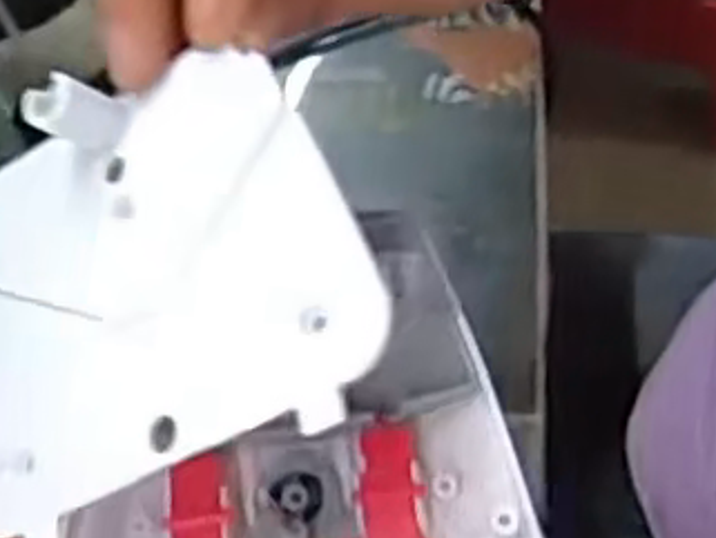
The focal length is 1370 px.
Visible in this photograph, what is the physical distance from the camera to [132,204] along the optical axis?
22.7 cm

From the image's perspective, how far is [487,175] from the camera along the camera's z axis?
42.4 centimetres

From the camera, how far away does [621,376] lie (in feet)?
1.908

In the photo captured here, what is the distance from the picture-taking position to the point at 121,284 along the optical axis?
0.737ft

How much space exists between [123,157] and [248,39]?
3.0 centimetres

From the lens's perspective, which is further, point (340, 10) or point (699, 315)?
point (699, 315)

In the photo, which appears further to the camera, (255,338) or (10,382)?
(10,382)

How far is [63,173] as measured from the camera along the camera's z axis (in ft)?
0.767

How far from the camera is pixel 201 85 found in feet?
0.734

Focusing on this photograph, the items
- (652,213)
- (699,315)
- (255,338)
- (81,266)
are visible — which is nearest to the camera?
(255,338)

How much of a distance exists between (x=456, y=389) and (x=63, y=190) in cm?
8.6

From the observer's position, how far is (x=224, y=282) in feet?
0.704

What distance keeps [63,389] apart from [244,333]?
3.7cm

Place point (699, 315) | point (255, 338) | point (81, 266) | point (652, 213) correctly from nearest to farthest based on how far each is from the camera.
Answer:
point (255, 338) → point (81, 266) → point (699, 315) → point (652, 213)

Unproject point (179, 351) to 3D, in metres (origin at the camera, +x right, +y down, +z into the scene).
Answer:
(-0.028, 0.013, 0.215)

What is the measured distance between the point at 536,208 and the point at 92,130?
8.70 inches

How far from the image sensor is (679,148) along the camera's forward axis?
1.236m

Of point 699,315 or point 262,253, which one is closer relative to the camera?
point 262,253

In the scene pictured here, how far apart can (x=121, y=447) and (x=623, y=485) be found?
1.178 feet

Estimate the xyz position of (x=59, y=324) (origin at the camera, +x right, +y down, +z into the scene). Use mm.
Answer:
(-50, 9, 230)

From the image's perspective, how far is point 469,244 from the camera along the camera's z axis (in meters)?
0.415

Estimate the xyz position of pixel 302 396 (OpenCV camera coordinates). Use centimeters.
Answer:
(-0.8, 1.8, 19.9)

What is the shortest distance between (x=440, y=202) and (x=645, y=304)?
0.722 feet
